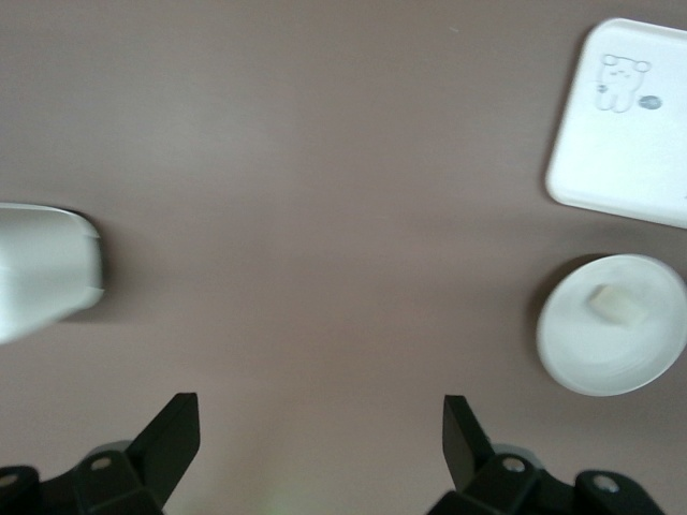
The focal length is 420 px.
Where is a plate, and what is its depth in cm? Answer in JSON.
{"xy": [600, 359], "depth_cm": 58.3}
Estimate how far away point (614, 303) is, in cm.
55.3
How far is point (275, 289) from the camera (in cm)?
56.9
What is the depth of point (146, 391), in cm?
60.4
